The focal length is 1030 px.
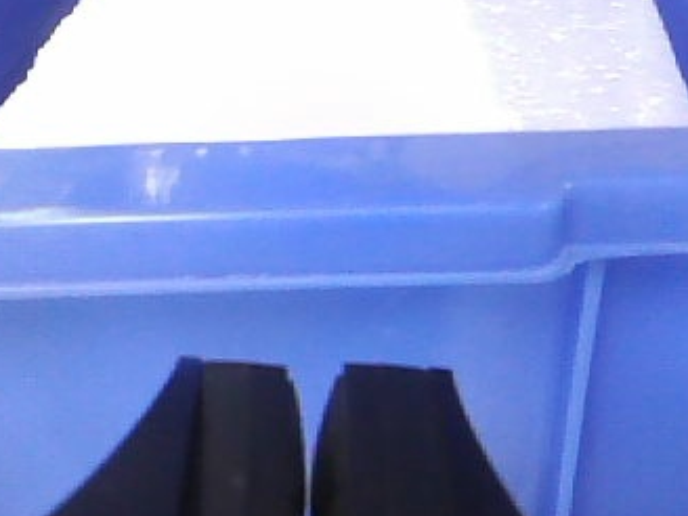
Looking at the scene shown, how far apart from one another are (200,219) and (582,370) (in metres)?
0.085

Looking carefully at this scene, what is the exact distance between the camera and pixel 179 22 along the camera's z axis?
1.402 ft

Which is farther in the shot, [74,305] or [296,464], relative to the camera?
[74,305]

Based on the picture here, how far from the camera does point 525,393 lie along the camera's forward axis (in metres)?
0.211

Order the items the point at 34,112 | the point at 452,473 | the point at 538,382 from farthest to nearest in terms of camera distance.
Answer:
the point at 34,112
the point at 538,382
the point at 452,473

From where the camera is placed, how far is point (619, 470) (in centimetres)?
22.9

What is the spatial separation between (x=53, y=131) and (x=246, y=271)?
0.227m

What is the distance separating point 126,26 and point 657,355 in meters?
0.291

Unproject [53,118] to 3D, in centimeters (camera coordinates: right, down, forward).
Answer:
(-10.6, -5.1, 37.2)

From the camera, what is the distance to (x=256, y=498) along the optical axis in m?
0.094

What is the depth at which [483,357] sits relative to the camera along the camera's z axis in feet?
0.667

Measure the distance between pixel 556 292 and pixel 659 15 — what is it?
10.40 inches

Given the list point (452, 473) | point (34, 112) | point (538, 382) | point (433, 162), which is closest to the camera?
point (452, 473)

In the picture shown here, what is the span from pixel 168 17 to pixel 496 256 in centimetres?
30.2

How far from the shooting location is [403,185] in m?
0.163

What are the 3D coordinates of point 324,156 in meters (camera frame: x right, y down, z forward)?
(-0.003, -0.017, 0.170)

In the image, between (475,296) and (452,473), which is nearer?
(452,473)

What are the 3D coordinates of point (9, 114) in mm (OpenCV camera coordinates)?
(-127, -55, 387)

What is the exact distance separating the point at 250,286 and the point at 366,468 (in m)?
0.072

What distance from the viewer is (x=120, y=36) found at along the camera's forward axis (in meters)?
0.420

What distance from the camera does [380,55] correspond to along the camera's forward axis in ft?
1.296

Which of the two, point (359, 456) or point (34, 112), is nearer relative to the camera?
point (359, 456)

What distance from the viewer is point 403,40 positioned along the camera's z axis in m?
0.404
